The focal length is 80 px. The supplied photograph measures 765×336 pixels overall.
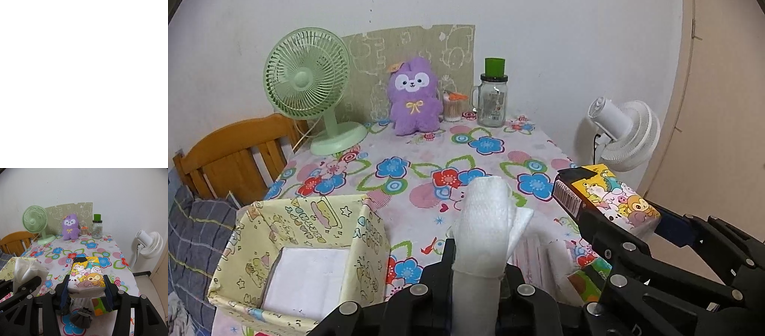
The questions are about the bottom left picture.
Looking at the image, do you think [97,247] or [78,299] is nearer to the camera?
[78,299]

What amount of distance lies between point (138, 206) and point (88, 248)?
64.9cm

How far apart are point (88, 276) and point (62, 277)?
0.758 ft

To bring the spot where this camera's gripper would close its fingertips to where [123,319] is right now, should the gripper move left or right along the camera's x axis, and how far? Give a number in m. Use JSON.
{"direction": "right", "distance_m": 0.024}

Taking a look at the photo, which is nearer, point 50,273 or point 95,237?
point 50,273

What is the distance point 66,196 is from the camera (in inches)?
21.25

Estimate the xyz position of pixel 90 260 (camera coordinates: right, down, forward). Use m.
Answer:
(0.011, 0.014, 0.141)

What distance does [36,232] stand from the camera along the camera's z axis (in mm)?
513

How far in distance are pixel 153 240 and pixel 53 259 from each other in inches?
30.95

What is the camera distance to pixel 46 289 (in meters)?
0.255

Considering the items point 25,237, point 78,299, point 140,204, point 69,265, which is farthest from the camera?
point 25,237

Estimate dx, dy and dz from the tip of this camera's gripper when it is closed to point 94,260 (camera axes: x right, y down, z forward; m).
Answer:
(0.014, -0.030, 0.012)

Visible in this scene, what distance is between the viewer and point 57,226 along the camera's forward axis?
69.6cm

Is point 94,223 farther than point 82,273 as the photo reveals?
Yes

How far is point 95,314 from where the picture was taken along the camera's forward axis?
0.153 meters

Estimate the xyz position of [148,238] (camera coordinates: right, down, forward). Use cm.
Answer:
(56.1, -12.4, 51.9)

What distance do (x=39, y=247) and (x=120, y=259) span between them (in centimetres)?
56.7

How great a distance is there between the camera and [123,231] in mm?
695

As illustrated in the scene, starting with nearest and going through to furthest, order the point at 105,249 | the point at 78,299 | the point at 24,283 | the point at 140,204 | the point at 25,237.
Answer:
the point at 24,283
the point at 78,299
the point at 105,249
the point at 140,204
the point at 25,237

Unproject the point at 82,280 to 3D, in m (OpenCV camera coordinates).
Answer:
(-0.002, 0.038, 0.102)

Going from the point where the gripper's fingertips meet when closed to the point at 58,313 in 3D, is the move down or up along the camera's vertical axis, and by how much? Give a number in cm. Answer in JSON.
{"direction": "down", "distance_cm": 12.4}

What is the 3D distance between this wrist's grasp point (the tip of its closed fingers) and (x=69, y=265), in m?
0.249

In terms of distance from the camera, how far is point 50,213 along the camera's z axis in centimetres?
62.5

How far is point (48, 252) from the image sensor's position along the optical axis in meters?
0.480

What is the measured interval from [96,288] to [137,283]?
1275 millimetres

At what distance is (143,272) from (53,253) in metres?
1.342

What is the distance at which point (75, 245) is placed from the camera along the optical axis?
52.9 centimetres
